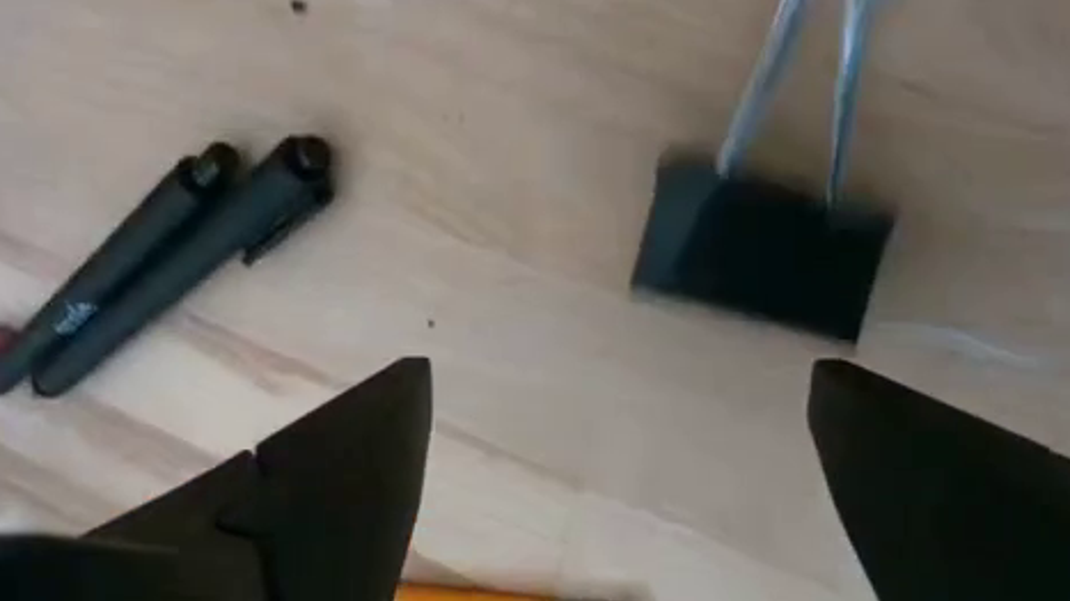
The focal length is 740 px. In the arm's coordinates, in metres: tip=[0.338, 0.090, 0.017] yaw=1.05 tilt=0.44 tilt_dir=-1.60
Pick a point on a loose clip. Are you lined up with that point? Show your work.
Loose clip: at (764, 248)
Spot straight below the gripper: (664, 299)
Offset right in the image ≈ 0.016 m
Offset up in the image ≈ 0.017 m
Image right, in the arm's axes = (cos(yaw), sin(yaw)) = (cos(1.05), sin(1.05)) = (0.498, 0.867)
Image up, in the arm's axes = (-sin(yaw), cos(yaw)) = (-0.867, 0.498)
Move = offset right · image right + offset up · image up = 0.016 · (0.498, 0.867) + 0.017 · (-0.867, 0.498) = (-0.007, 0.022) m
Target = tip + move = (0.338, 0.090) + (-0.007, 0.022) = (0.331, 0.112) m
Length of the move = √((-0.007)² + 0.022²) = 0.023 m
Lined up (within 0.02 m)? 0.023 ≥ 0.02, so no
